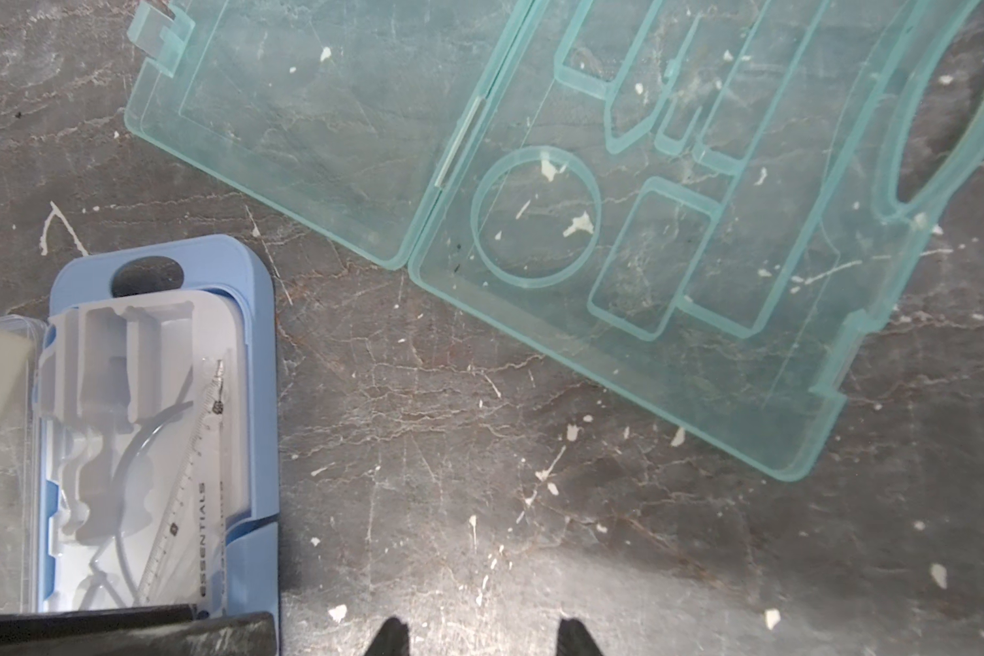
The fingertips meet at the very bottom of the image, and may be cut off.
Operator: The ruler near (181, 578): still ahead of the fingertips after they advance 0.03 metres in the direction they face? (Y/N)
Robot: Y
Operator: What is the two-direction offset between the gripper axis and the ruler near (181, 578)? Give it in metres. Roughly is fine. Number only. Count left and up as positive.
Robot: 0.12, -0.05
